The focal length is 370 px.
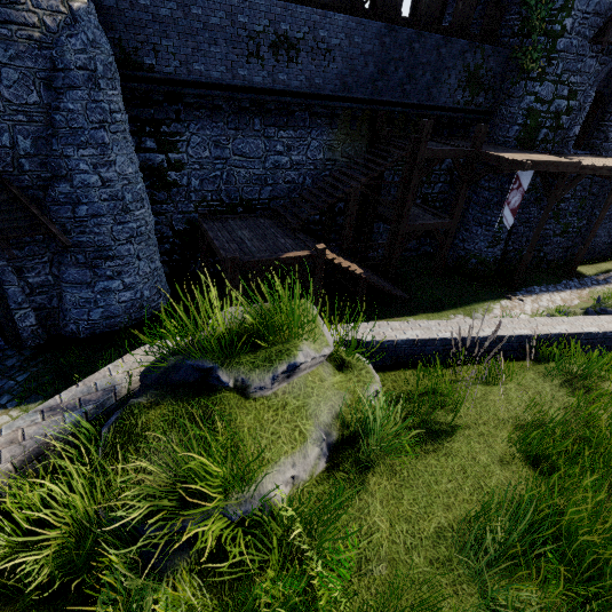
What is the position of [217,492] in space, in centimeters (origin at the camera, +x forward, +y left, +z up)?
(304, 72, -152)

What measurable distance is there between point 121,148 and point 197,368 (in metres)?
9.67

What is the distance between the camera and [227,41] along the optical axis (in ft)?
39.2

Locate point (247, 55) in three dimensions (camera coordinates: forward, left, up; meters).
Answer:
(12.40, 2.01, 8.63)

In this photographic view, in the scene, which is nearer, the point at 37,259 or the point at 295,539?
the point at 295,539

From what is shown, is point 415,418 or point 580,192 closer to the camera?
point 415,418

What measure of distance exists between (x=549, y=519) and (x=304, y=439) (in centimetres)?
229

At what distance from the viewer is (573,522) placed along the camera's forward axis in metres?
3.38

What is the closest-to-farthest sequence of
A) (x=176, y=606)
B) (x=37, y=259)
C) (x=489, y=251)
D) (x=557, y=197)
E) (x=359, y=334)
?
(x=176, y=606) < (x=359, y=334) < (x=37, y=259) < (x=557, y=197) < (x=489, y=251)

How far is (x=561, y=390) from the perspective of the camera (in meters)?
5.26

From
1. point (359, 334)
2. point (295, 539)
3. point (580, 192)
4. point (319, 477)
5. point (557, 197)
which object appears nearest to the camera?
point (295, 539)

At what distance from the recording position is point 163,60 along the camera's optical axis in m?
11.5

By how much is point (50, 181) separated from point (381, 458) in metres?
11.5

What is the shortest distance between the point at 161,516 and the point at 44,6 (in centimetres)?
1171

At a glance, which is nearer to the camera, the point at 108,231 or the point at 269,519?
the point at 269,519

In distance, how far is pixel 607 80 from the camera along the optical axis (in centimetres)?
1824

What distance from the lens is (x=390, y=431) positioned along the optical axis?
3779 mm

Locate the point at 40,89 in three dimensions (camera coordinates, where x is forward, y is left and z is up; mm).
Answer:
(9275, 6816, 5559)

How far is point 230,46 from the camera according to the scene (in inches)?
474

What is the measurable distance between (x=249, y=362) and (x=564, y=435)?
3947mm

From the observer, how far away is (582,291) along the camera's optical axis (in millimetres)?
18593

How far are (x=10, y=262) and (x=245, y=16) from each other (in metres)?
10.6

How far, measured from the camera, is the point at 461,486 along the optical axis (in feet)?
12.4
